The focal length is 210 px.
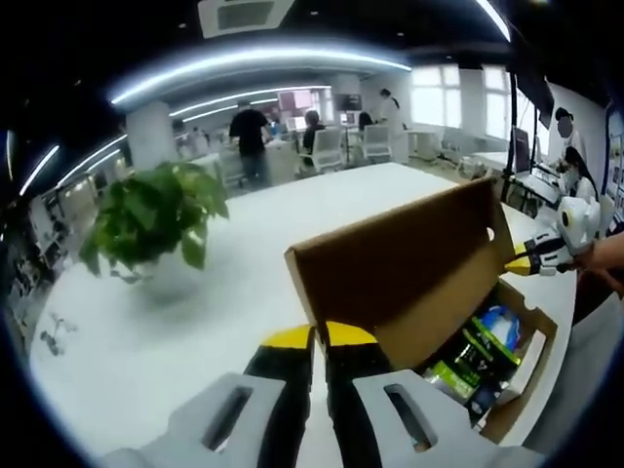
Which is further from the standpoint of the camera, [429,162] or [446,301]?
[429,162]

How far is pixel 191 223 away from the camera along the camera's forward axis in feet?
1.140

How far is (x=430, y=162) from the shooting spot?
13.700 feet

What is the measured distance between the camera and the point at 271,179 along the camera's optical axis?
286.5cm

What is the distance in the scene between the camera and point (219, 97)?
407.4 centimetres

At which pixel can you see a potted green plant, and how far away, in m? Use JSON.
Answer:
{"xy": [150, 215], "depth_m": 0.236}

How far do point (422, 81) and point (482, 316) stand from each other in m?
5.835

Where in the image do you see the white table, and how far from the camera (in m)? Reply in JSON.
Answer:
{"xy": [244, 224], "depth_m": 0.664}

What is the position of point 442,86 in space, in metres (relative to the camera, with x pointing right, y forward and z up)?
(2.967, 3.373, 3.532)

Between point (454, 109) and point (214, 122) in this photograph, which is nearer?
point (454, 109)

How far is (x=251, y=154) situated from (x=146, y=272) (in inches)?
99.53

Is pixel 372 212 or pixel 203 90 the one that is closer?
pixel 372 212

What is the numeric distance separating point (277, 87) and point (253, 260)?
5.638 m

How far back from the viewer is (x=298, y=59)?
357.9 centimetres

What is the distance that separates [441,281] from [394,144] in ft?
12.754

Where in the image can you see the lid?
(400,264)

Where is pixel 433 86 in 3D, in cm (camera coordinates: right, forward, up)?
(282.5, 356.3, 362.2)

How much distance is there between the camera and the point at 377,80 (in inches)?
186.00

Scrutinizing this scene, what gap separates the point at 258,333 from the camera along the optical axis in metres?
0.312

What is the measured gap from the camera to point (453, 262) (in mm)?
201
